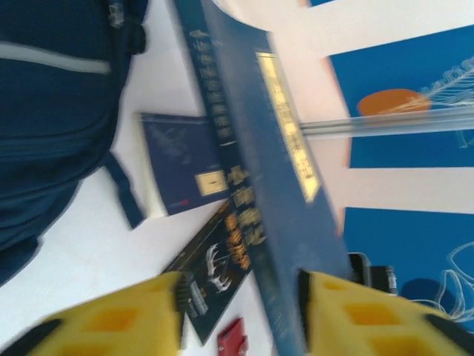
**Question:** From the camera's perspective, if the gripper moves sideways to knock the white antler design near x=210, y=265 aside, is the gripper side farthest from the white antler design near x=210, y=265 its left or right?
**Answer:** right

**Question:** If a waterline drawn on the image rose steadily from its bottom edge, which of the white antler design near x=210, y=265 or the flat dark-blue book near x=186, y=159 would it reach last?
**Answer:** the flat dark-blue book

